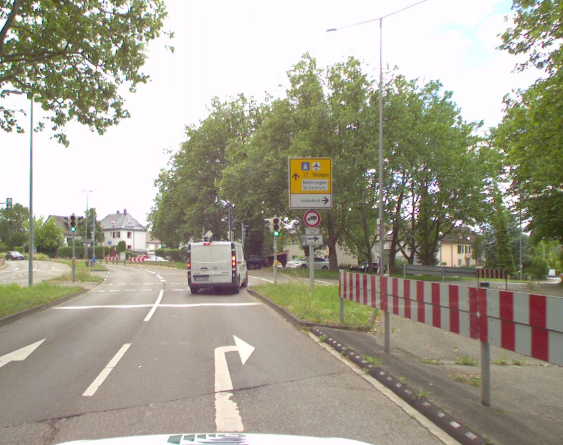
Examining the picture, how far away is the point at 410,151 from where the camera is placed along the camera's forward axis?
40.3 m

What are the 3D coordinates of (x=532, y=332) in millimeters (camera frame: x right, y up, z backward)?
(1956, -883, -4231)

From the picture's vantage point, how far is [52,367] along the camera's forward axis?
6183mm

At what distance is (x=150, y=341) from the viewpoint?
26.8 feet

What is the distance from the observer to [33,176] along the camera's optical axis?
18.8 meters

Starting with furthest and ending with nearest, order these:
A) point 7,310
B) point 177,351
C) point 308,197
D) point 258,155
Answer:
point 258,155 → point 308,197 → point 7,310 → point 177,351

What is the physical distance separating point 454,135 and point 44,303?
37260 millimetres

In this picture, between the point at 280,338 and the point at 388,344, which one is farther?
the point at 280,338

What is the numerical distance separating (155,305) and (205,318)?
10.3 feet

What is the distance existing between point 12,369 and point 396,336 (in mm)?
6634

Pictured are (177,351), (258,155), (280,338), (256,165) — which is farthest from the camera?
(258,155)

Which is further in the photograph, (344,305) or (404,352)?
(344,305)

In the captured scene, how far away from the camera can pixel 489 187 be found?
161 ft

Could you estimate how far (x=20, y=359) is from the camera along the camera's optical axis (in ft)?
21.4

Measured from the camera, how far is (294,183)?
17.2m

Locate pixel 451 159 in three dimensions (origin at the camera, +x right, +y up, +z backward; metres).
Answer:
(12.79, 4.76, -41.06)

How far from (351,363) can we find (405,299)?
112cm

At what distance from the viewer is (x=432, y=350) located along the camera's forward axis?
8025 mm

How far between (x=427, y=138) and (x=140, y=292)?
113 feet

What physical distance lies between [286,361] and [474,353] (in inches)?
121

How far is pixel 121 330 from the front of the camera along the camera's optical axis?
30.4ft

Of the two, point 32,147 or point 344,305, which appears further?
point 32,147

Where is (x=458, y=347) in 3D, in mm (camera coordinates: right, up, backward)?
(2785, -2028, -8393)
